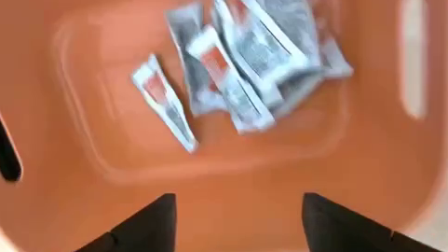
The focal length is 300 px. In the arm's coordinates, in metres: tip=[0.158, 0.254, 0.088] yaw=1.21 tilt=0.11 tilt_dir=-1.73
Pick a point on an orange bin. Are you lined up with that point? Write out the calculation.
Orange bin: pixel (357, 181)
Going straight down, the gripper lands at: (241, 133)
Error right in the picture: about 0.063 m
Error up in the picture: about -0.017 m
Picture right, in the arm's axes = (cos(yaw), sin(yaw)) = (cos(1.21), sin(1.21)) = (0.353, 0.936)
Picture up, in the arm's axes = (-sin(yaw), cos(yaw)) = (-0.936, 0.353)
Move = error right * picture right + error up * picture up = 0.063 * (0.353, 0.936) + (-0.017) * (-0.936, 0.353) = (0.038, 0.053) m
Goal = tip + move = (0.158, 0.254) + (0.038, 0.053) = (0.196, 0.307) m
Distance to move = sqrt(0.038^2 + 0.053^2) = 0.065 m
Lined up (within 0.02 m)? 0.065 >= 0.02, so no
